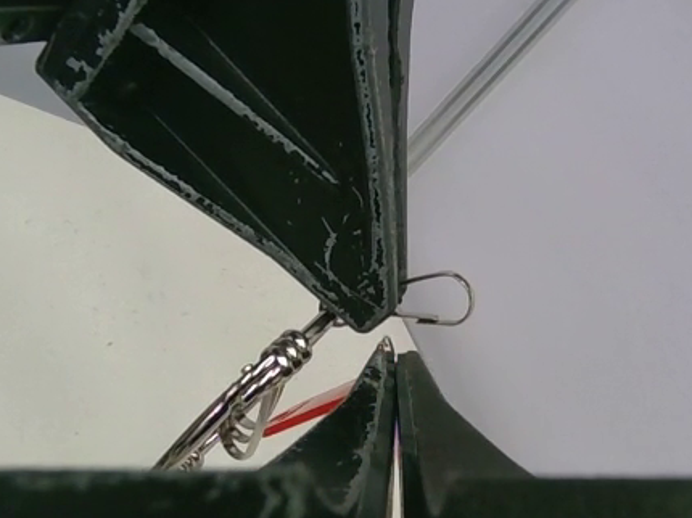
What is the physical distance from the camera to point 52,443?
0.42 m

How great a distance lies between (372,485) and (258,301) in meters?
0.61

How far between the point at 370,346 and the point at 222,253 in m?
0.21

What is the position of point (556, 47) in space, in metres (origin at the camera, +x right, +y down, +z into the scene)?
(0.282, -0.283, 0.828)

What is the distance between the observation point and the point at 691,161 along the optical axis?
0.66 metres

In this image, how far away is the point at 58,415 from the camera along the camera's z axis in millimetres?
437

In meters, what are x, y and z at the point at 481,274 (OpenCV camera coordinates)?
(0.182, 0.021, 0.822)

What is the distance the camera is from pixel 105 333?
0.51m

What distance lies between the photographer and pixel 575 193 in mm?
754

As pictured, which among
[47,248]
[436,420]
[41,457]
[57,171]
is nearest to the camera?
[436,420]

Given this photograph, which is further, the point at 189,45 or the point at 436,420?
the point at 189,45

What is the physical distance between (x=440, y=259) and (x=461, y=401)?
0.664 feet

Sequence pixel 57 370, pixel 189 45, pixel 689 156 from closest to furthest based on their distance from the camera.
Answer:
pixel 189 45
pixel 57 370
pixel 689 156

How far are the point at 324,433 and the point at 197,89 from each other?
3.07 inches

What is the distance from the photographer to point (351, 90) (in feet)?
0.41

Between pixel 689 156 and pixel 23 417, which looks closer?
pixel 23 417

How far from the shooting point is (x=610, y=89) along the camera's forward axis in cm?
75.5

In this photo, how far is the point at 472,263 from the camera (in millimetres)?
840

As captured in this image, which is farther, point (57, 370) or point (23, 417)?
point (57, 370)

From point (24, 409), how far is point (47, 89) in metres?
0.41

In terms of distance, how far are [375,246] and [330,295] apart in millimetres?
17

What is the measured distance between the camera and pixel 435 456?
8.1cm

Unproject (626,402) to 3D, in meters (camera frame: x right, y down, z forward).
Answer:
(0.304, 0.156, 0.646)
